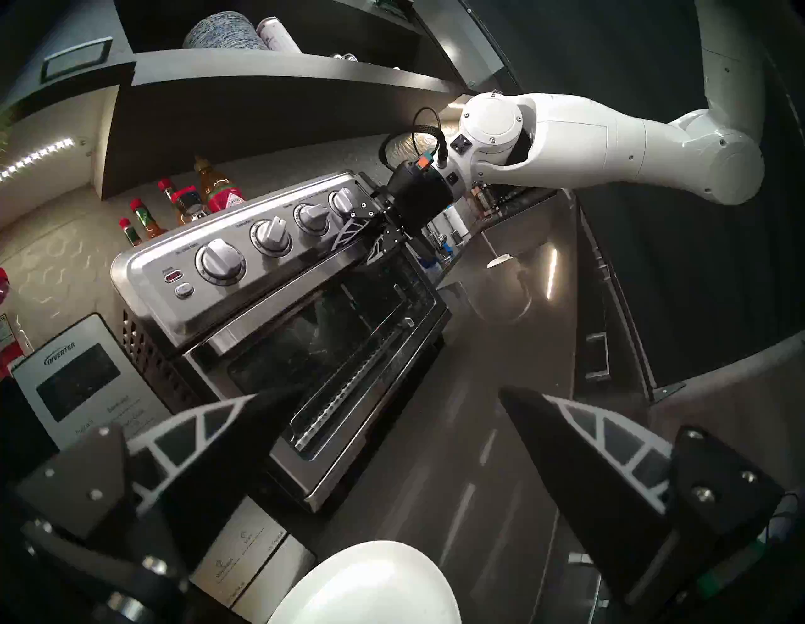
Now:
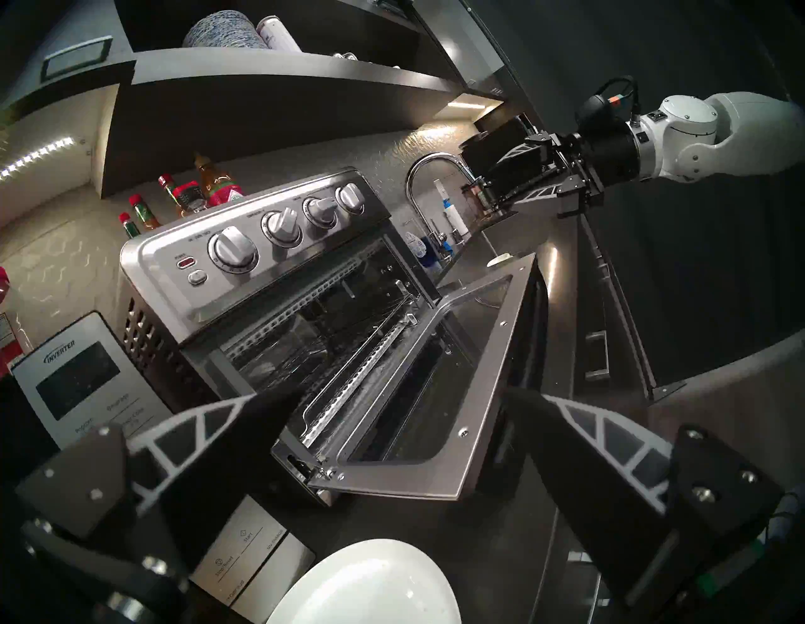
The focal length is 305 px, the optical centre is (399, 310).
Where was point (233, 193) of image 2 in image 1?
[232, 196]
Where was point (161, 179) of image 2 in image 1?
[161, 183]
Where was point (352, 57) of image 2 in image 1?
[353, 58]
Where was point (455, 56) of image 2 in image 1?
[455, 57]
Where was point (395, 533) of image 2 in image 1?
[394, 534]
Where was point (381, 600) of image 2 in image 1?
[381, 602]
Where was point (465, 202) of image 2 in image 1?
[465, 203]
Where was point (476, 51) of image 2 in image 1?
[476, 52]
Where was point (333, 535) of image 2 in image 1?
[332, 537]
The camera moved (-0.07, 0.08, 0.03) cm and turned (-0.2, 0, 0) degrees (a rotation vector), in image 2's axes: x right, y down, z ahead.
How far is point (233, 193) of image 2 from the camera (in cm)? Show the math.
Match in image 1: (232, 196)
Lens distortion: too large to triangulate
Depth ≈ 53.0 cm
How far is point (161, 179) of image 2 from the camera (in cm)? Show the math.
Match in image 1: (161, 183)
Lens distortion: too large to triangulate
Depth ≈ 47.2 cm
